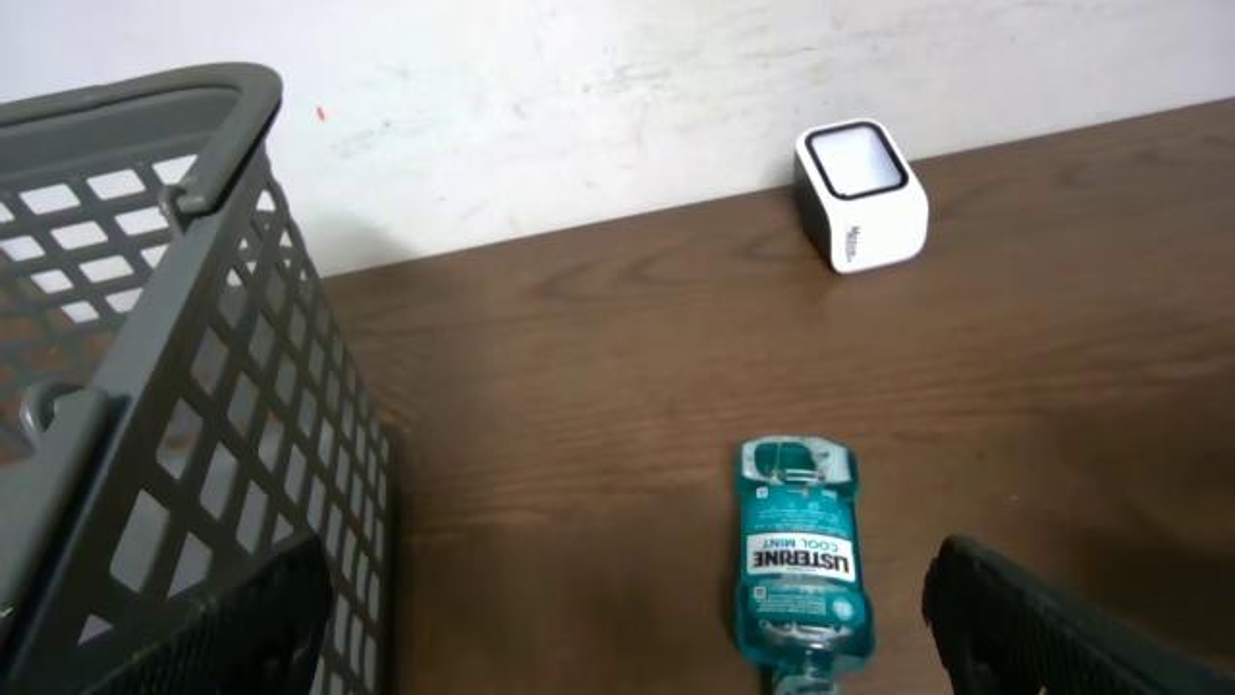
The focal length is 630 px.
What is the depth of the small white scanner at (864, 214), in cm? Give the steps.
Physical size ≈ 13.6 cm
Edge pixels: (841, 122), (878, 266)
Size in the image = √((878 − 841)² + (266 − 122)²) = 149 px
Depth = focal length × physical size ÷ size in the image = 630 × 13.6 ÷ 149 = 57.5 cm
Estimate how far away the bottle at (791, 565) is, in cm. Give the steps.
Physical size ≈ 6.3 cm
Edge pixels: (741, 565), (859, 565)
Size in the image = 859 − 741 = 118 px
Depth = focal length × physical size ÷ size in the image = 630 × 6.3 ÷ 118 = 33.6 cm
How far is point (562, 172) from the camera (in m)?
0.634
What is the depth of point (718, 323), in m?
0.537
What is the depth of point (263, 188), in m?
0.283
